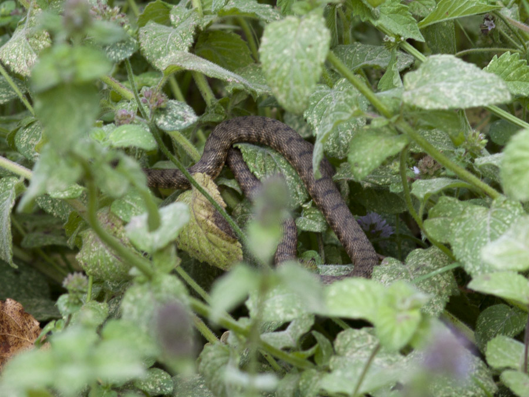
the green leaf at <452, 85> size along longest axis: 0.075 m
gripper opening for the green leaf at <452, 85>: 0.037 m
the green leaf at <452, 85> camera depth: 0.591 m
